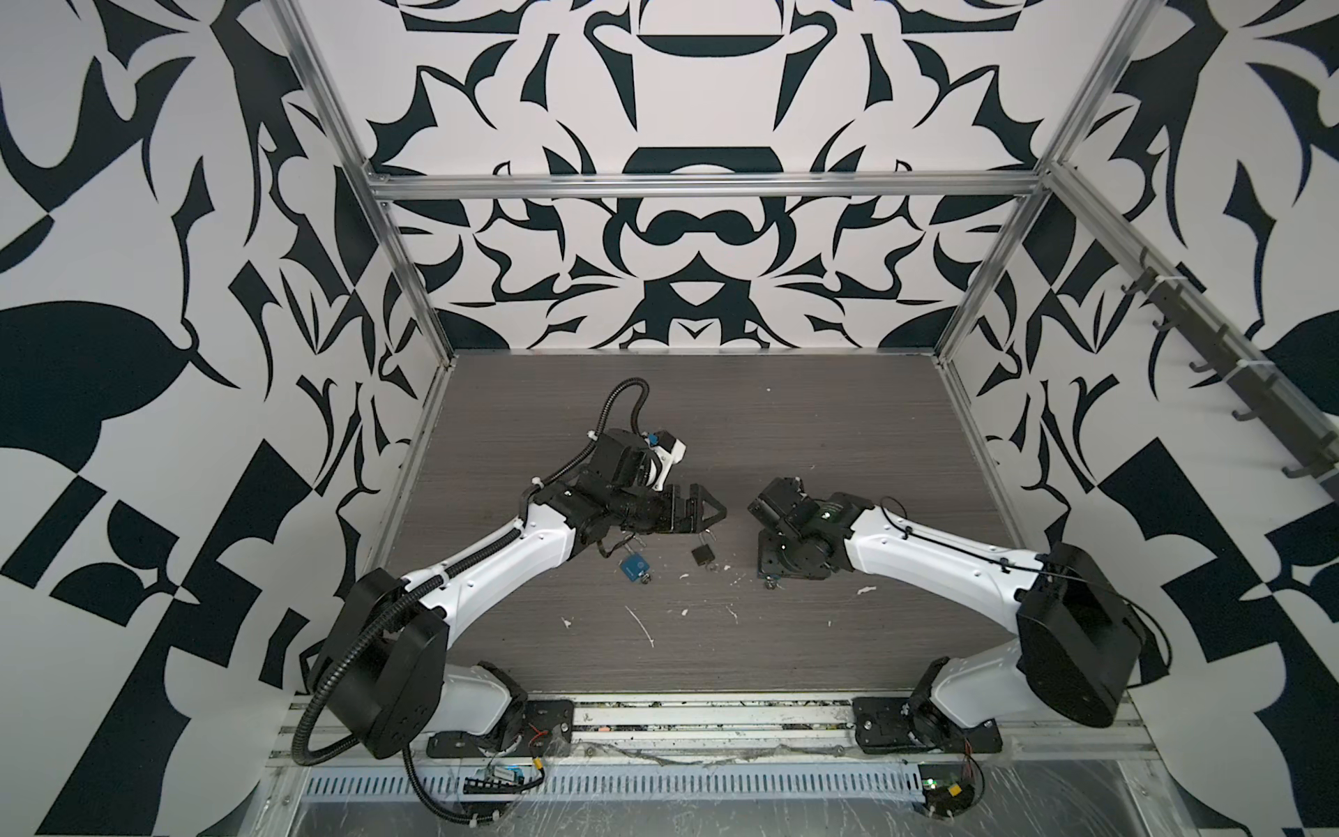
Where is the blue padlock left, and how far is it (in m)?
(634, 566), 0.903 m
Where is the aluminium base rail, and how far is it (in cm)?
(607, 728), 76.7 cm
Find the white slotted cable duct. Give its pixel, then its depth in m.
(558, 782), 0.718 m
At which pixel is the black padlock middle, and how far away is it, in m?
(703, 554), 0.926 m
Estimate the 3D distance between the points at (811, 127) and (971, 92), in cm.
25.2
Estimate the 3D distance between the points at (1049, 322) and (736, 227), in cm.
59.2
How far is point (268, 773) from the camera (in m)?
0.72
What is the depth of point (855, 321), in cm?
123.5
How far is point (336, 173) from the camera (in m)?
0.90
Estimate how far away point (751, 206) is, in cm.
101.0
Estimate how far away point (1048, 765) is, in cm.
73.0
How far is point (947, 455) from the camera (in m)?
1.07
